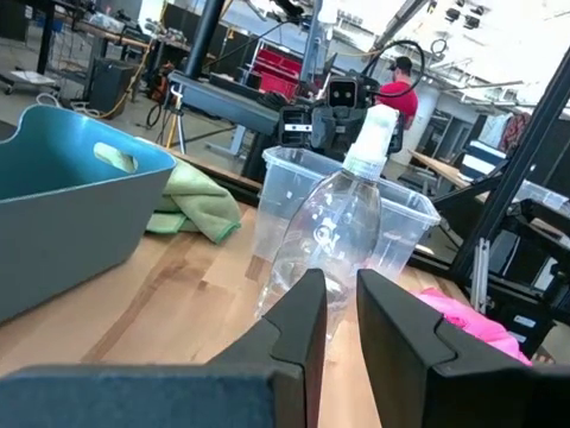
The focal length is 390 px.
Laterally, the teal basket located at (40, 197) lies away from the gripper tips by 18 centimeters left.
